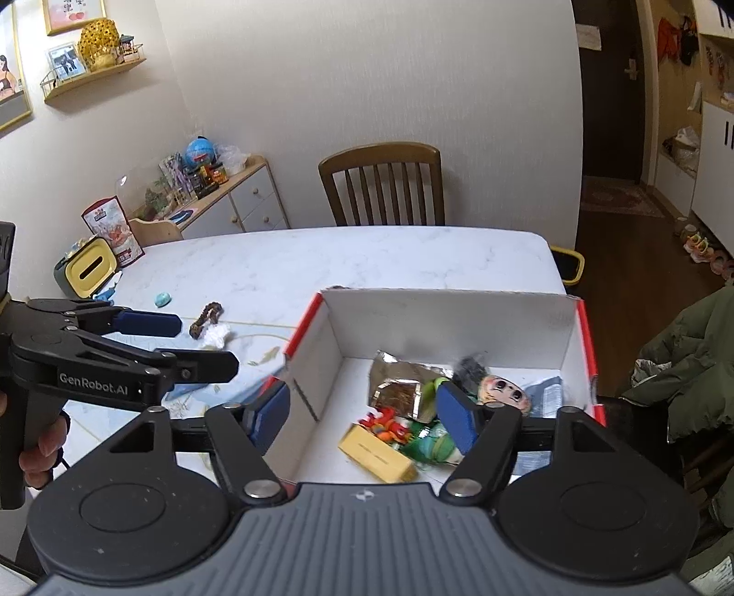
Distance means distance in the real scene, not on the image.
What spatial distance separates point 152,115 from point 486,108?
1325 millimetres

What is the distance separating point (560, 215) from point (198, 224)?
4.404 ft

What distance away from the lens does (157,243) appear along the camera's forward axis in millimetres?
980

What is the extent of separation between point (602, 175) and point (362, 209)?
2.284 meters

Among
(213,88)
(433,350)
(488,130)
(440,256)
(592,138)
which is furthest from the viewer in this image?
(592,138)

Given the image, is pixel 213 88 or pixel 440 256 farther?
pixel 213 88

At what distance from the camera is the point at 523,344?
0.342 metres

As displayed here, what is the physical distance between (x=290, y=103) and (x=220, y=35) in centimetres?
46.5

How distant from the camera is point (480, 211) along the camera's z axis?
127.9 centimetres

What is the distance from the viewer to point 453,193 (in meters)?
1.262

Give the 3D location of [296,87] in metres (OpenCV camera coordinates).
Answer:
(-0.259, -0.846, 1.117)

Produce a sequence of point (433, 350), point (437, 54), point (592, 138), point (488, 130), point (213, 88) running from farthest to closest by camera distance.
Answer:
point (592, 138) → point (213, 88) → point (488, 130) → point (437, 54) → point (433, 350)

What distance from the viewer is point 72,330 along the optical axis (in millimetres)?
135

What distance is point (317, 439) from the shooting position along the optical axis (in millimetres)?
355

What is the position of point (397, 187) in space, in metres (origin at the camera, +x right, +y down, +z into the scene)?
(0.129, -0.448, 1.239)

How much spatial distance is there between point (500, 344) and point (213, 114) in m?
1.509

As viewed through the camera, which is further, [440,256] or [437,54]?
[437,54]

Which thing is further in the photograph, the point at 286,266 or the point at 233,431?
the point at 286,266

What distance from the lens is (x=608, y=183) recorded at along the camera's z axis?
84.80 inches

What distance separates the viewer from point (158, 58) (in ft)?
3.321

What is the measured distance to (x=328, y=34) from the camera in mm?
946

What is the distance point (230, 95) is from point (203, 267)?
0.929 metres

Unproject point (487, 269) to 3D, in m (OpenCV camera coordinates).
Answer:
(0.196, -0.059, 0.516)
